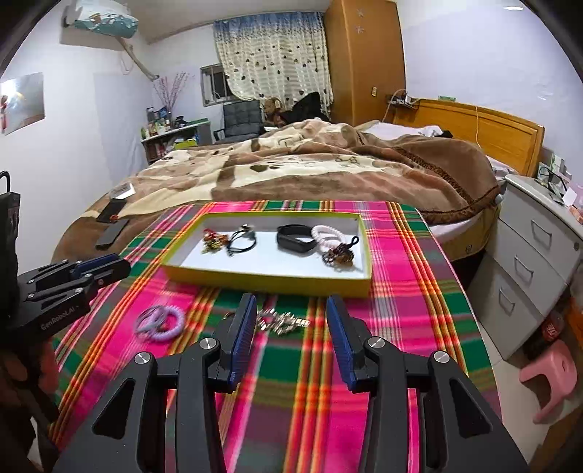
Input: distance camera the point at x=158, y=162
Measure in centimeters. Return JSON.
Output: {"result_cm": 122.6}
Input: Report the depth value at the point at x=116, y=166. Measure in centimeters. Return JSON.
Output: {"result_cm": 157.1}
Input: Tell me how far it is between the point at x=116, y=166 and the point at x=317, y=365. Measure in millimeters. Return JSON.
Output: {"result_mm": 2340}
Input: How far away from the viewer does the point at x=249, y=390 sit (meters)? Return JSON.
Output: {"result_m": 0.168}
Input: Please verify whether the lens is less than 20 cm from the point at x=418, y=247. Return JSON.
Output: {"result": false}
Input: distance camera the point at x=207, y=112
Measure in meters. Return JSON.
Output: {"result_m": 2.255}
